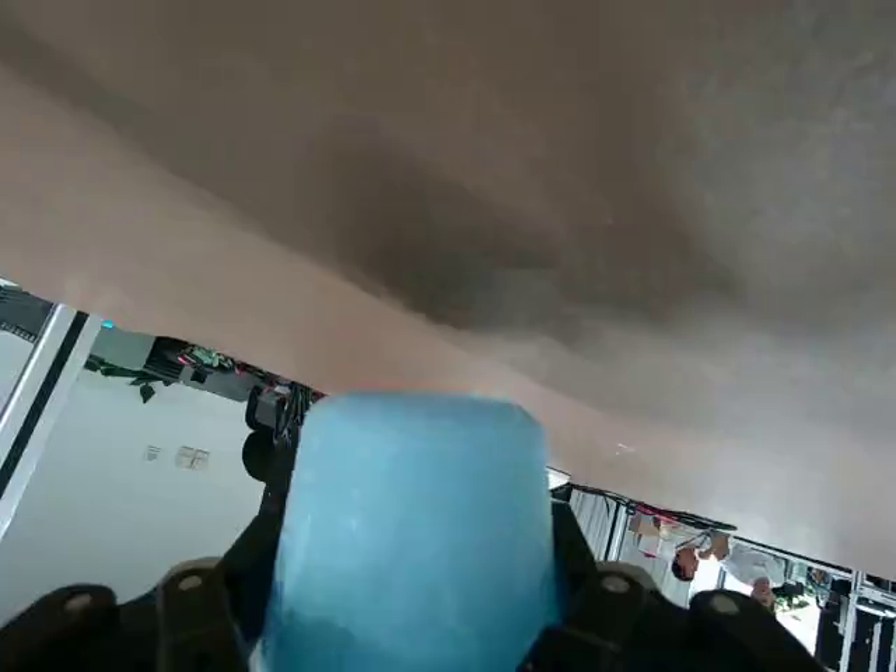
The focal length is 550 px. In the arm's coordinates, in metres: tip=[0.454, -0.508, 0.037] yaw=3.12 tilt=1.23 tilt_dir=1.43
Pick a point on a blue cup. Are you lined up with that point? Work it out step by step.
Blue cup: pixel (413, 532)
Spot straight below the gripper: (479, 339)
Error right in the picture ≈ 0.003 m
Error up in the picture ≈ 0.060 m (measured parallel to the ground, though from here the point appears below the landing spot)
Picture right, in the arm's axes = (cos(yaw), sin(yaw)) = (cos(3.12), sin(3.12)) = (-1.000, 0.022)
Picture up, in the arm's axes = (-sin(yaw), cos(yaw)) = (-0.022, -1.000)
Move = error right * picture right + error up * picture up = 0.003 * (-1.000, 0.022) + 0.060 * (-0.022, -1.000) = (-0.004, -0.060) m
New position = tip + move = (0.454, -0.508) + (-0.004, -0.060) = (0.450, -0.568) m
Length of the move = sqrt((-0.004)^2 + (-0.060)^2) = 0.060 m
Lined up (within 0.02 m)? 0.060 >= 0.02, so no
